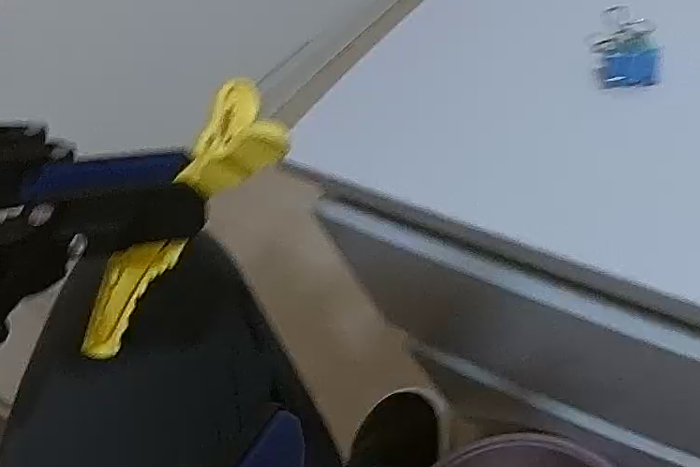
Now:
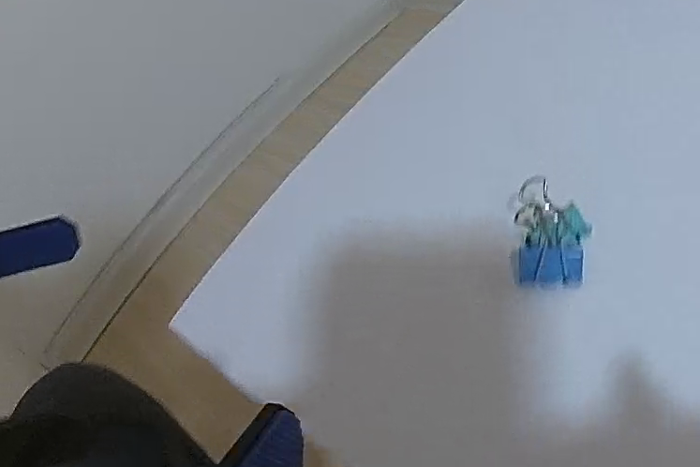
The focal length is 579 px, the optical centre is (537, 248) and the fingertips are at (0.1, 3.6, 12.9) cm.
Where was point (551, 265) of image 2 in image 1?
[632, 71]
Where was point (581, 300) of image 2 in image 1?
[657, 96]
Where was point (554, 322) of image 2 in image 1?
[637, 109]
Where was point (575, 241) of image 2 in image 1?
[651, 55]
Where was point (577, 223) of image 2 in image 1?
[653, 44]
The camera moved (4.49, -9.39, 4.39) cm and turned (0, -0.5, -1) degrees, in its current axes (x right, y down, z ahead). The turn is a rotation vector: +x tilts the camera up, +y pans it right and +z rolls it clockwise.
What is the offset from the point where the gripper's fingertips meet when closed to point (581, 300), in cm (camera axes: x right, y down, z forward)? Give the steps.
In image 1: (657, 96)
Lens distortion: small
Corrected for the turn = (657, 96) rotated by (0, 0.5, 1) degrees = (665, 98)
Parallax in y = 98 − 300 = -202 px
Pixels from centre = 98 − 248 = -150 px
Depth = (focal length × move down − pixels from centre × move ahead) / parallax = (579 × (-9.39) − (-150) × 4.39) / (-202) = (-5436.81 − (-658.5)) / (-202) = -4778.31 / (-202) = 23.7 cm
Right of the camera = (x − centre x) × depth / focal length = (581 − 537) × 23.7 / 579 = 1.8 cm
Down from the camera = (y − centre y) × depth / focal length = (300 − 248) × 23.7 / 579 = 2.1 cm
Offset = (right, down, depth) − fingertips = (1.8, 2.1, 23.7) − (0.1, 3.6, 12.9) = (1.7, -1.5, 10.8) cm
If I closed now, would that point be between the fingertips? no
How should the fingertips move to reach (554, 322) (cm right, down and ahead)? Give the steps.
In image 1: (637, 109)
Lens distortion: small
Corrected for the turn = (637, 109) rotated by (0, 0.5, 1) degrees = (645, 111)
Parallax in y = 111 − 322 = -211 px
Pixels from centre = 111 − 248 = -137 px
Depth = (focal length × move down − pixels from centre × move ahead) / parallax = (579 × (-9.39) − (-137) × 4.39) / (-211) = (-5436.81 − (-601.43)) / (-211) = -4835.38 / (-211) = 22.9 cm
Right of the camera = (x − centre x) × depth / focal length = (554 − 537) × 22.9 / 579 = 0.7 cm
Down from the camera = (y − centre y) × depth / focal length = (322 − 248) × 22.9 / 579 = 2.9 cm
Offset = (right, down, depth) − fingertips = (0.7, 2.9, 22.9) − (0.1, 3.6, 12.9) = (0.6, -0.7, 10.0) cm
If I closed now, would that point be between the fingertips? no
